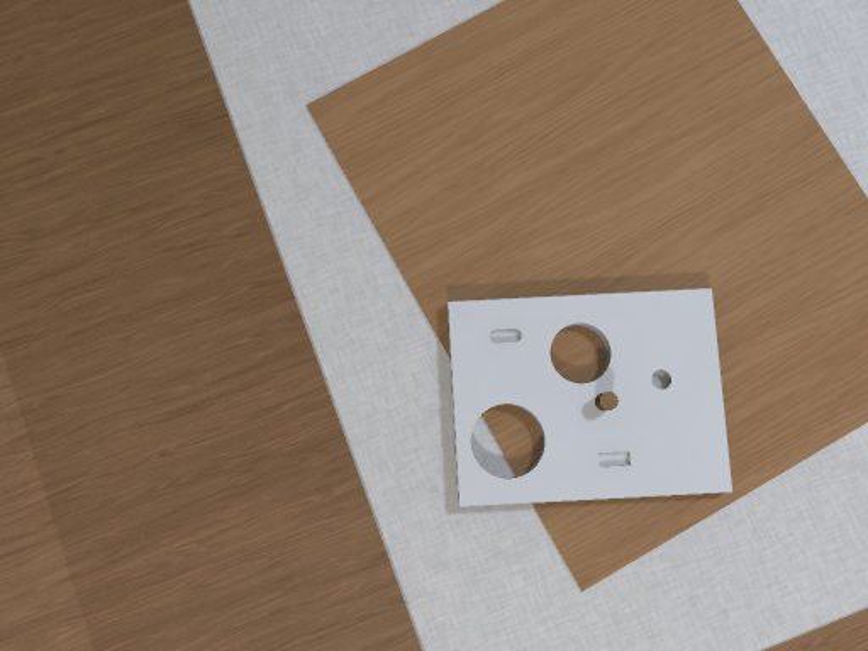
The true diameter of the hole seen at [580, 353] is 1.6 inches.
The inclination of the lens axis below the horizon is 82°.
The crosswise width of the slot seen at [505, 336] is 0.4 inches.
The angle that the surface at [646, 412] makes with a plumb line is 90°.
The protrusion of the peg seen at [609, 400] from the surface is 0.7 inches.
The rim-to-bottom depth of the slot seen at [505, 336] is 0.2 inches.
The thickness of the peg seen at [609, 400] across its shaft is 0.5 inches.
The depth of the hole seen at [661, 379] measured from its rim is 0.4 inches.
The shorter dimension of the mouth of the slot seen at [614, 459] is 0.4 inches.
